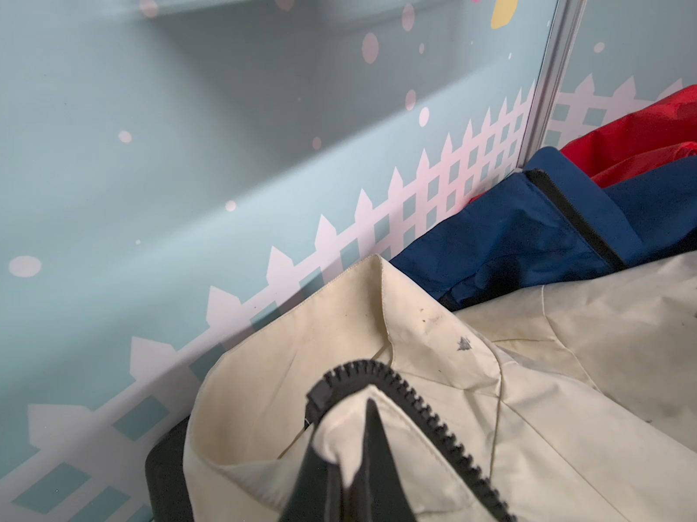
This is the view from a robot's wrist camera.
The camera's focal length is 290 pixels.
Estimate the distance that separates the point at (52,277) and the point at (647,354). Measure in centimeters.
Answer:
36.4 cm.
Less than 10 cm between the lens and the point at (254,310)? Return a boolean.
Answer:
False
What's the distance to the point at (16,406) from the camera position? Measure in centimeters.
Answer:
17.7 cm.
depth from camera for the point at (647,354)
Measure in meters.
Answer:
0.189 m.
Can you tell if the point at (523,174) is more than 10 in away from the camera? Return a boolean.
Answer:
False
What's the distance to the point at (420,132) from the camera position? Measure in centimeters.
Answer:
36.5 cm.
